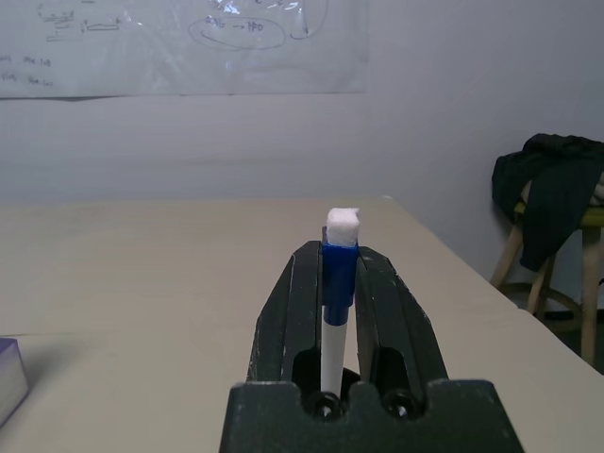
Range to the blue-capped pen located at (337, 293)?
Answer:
12.7 centimeters.
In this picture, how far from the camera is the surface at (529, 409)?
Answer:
33.5 centimeters.
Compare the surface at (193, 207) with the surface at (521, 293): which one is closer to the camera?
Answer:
The surface at (193, 207).
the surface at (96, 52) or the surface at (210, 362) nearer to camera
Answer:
The surface at (210, 362).
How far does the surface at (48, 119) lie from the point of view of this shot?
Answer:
122.5 centimeters.
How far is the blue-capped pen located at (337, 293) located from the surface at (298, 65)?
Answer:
124.1 centimeters.
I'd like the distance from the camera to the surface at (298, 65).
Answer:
123.7 centimeters.
